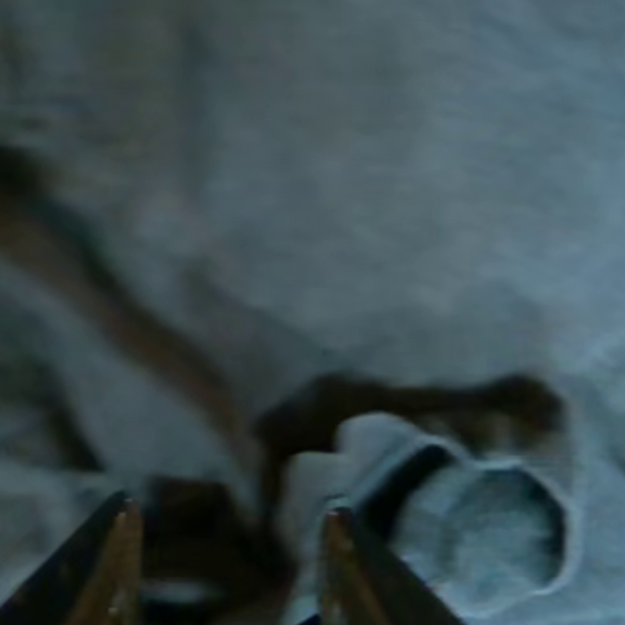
the cloth at (403,178) forward separation from fingertips along the approach axis: 7 cm.
Fingers up or down in cam image for the cloth at (403,178): Up.
the cloth at (403,178) left or right of hand: Right.
